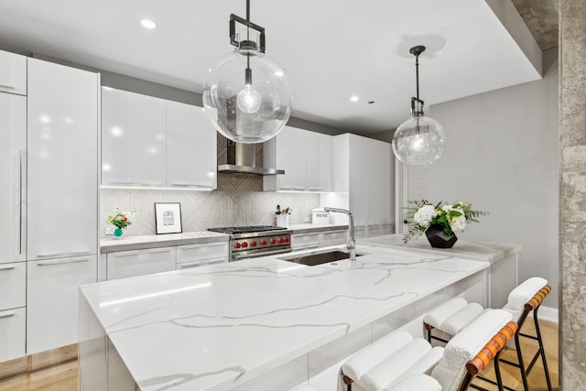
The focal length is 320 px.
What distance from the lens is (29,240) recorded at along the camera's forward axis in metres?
2.27

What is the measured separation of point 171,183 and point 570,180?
3091 mm

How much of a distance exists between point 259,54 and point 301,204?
3.71 metres

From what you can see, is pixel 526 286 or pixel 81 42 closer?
pixel 526 286

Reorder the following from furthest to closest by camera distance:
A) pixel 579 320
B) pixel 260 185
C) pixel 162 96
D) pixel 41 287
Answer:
1. pixel 260 185
2. pixel 162 96
3. pixel 41 287
4. pixel 579 320

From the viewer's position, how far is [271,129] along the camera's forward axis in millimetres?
1404

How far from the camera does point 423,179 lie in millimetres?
5035

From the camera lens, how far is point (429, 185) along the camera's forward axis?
4.39 m

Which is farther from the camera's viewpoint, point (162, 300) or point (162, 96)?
point (162, 96)

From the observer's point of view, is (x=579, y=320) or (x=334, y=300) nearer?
(x=579, y=320)

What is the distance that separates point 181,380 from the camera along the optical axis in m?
0.68

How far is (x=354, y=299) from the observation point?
4.00 feet

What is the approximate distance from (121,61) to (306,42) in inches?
65.2

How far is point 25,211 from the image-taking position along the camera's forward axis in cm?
225

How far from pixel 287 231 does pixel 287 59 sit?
6.36 feet

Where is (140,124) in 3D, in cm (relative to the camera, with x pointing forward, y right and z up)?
(300, -144, 66)

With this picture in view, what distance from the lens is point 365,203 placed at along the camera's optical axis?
4.98m

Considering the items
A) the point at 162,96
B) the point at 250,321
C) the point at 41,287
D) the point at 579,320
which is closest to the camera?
the point at 579,320

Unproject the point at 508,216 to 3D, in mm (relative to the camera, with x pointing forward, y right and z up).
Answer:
(3635, 2459, -240)

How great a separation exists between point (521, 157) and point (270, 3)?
3216 millimetres

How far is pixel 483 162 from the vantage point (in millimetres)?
3844

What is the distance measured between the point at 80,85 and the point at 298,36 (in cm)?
175

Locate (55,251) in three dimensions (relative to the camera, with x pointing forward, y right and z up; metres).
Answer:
(2.37, -1.76, -0.41)
